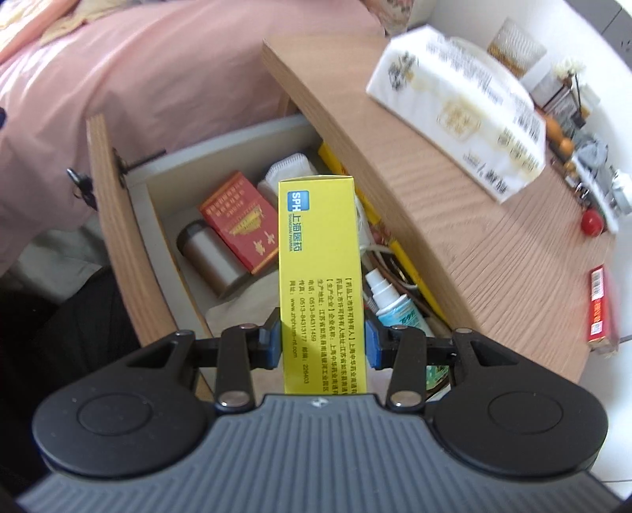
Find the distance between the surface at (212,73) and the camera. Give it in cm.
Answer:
30.1 cm
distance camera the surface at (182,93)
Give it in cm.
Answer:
29.1 cm
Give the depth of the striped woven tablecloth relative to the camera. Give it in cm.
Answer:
This photo doesn't show any striped woven tablecloth.
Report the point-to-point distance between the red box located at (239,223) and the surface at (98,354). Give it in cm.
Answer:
25.4 cm
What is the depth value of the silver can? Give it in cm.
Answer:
28.6 cm
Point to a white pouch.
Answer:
(286,168)
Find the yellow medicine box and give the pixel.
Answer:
(318,253)
